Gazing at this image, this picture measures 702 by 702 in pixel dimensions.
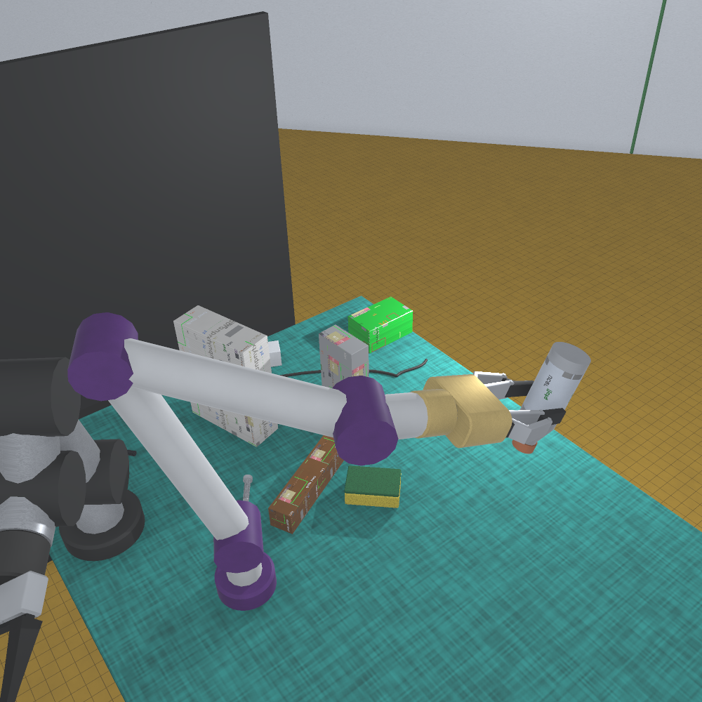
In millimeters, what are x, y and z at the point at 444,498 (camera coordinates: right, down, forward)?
(151, 237, 1169)

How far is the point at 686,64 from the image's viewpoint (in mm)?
3565

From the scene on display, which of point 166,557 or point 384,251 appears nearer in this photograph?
point 166,557

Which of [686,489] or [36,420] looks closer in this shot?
[36,420]

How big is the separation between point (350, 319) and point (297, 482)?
43.9 centimetres

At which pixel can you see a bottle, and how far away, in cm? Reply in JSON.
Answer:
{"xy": [554, 384], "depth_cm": 88.1}

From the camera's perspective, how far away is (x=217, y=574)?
102.3cm

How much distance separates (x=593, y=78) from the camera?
3712 mm

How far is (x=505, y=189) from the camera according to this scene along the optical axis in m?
3.58

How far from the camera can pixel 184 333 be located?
4.000ft

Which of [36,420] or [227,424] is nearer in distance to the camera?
[36,420]

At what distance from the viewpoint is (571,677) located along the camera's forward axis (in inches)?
36.54

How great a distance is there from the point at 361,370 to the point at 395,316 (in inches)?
11.29

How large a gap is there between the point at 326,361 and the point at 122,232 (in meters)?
0.61

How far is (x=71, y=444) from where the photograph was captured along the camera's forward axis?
93.2 cm

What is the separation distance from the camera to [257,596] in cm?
100.0

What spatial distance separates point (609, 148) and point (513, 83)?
62.7 cm

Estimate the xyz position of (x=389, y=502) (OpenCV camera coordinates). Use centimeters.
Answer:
(6.0, 24.0, 114.7)

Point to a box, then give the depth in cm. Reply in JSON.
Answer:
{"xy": [305, 486], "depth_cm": 114.1}
